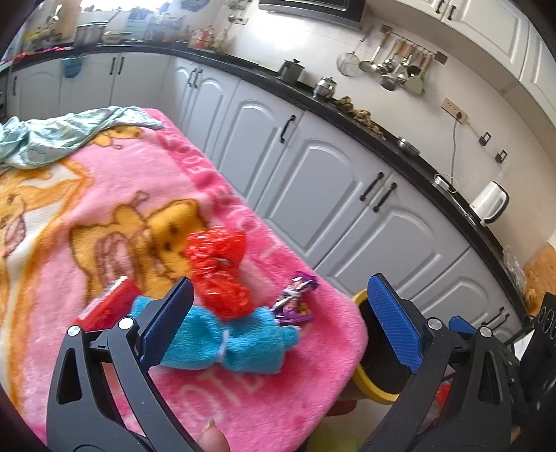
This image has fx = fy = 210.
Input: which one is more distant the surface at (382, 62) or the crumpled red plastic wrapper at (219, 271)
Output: surface at (382, 62)
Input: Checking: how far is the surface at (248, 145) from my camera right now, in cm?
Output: 96.1
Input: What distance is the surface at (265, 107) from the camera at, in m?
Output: 0.839
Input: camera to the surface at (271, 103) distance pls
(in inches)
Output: 32.2
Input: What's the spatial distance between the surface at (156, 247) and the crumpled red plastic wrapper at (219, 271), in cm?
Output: 9.6
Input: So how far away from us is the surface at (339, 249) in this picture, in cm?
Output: 85.0
